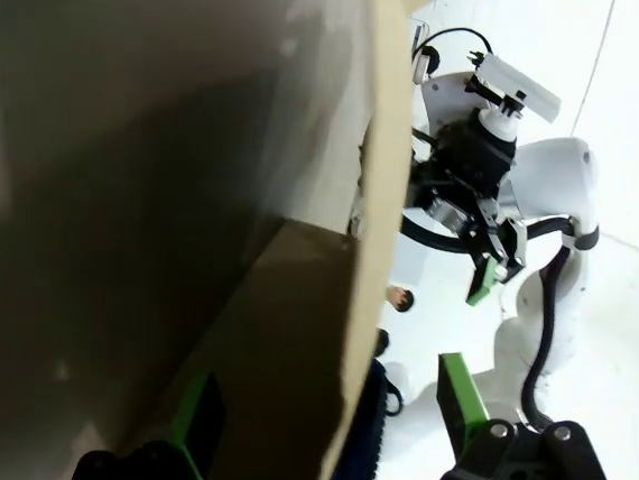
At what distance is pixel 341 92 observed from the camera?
383mm

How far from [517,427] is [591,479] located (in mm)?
30

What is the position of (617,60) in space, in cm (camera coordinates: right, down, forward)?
(267.6, -166.6, 271.8)

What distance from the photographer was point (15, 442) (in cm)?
8.0

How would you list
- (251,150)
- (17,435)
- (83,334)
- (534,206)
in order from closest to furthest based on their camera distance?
(17,435) < (83,334) < (251,150) < (534,206)

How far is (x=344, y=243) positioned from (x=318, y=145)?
0.093 meters

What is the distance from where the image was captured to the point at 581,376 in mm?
3379

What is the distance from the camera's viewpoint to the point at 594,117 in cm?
306.7

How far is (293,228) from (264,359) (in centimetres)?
15.0

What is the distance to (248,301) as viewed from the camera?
250mm

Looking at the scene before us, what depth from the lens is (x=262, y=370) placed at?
0.203 m

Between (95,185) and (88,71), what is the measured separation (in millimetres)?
32

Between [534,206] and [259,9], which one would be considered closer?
[259,9]

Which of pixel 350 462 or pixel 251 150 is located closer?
pixel 251 150

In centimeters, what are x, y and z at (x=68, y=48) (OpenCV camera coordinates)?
(-5.7, -4.4, 7.3)

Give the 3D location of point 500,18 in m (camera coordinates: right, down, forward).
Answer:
(1.583, -1.971, 2.977)

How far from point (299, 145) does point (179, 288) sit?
0.161 meters

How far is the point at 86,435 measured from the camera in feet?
0.385

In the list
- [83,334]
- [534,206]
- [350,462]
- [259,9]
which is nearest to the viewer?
[83,334]

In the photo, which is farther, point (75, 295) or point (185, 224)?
point (185, 224)

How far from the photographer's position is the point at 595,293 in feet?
12.519

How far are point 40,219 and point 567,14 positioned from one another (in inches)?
157.68

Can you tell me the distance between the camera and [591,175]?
0.397 meters
